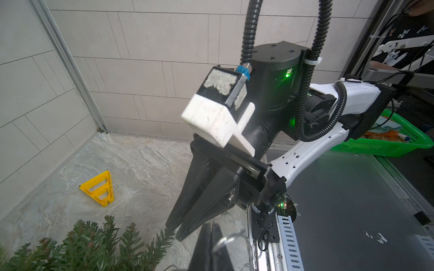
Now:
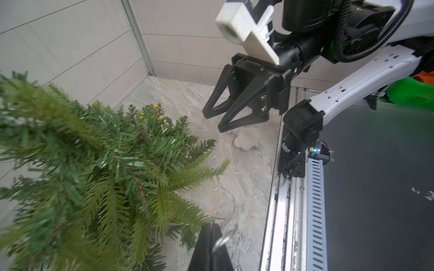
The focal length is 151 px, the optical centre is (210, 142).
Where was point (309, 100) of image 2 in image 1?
[270, 165]
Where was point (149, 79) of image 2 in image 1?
[99, 136]
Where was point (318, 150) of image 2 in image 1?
[284, 205]
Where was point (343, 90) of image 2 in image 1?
[297, 156]
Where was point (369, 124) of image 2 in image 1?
[318, 169]
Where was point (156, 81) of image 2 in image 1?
[107, 139]
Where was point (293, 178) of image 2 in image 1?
[269, 245]
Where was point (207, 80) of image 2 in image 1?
[167, 134]
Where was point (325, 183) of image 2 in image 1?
[299, 244]
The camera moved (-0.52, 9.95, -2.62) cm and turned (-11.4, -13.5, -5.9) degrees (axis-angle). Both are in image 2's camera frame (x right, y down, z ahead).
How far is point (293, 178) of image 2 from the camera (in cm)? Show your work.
In image 1: (269, 245)
Lens distortion: small, but non-square pixels can throw off triangulation
Estimated depth ≈ 43.3 cm
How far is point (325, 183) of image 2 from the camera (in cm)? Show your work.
In image 1: (299, 244)
Lens distortion: small, but non-square pixels can throw off triangulation
Estimated depth ≈ 41.5 cm
